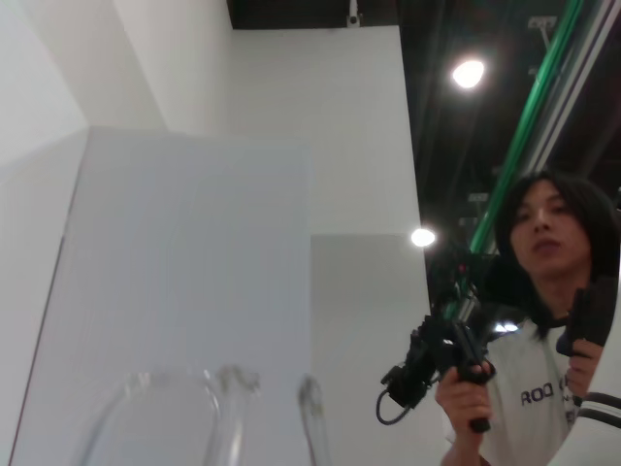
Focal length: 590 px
**What is the distance between the camera and the person at (543, 321), in m?**
Approximately 1.13m

**What's the distance to the surface at (361, 405) from the camera position, in m?**
Approximately 1.76m

**Answer this for the image: the surface at (598, 129) closer to the camera than the surface at (326, 268)?**
Nope

**The surface at (551, 323) is less than 0.5m from camera, true?**
Nope

**The surface at (586, 16): more than 1m from the lens or not?**
Yep

**What's the range from the camera to the surface at (285, 16), in m?**
Approximately 2.63m

**Could you tell me how far apart the person at (543, 321) and the surface at (361, 405) really are, in m?**
Approximately 0.77m

**Where along the depth axis is the surface at (301, 36), counting from the camera, in m?**
Approximately 2.63m

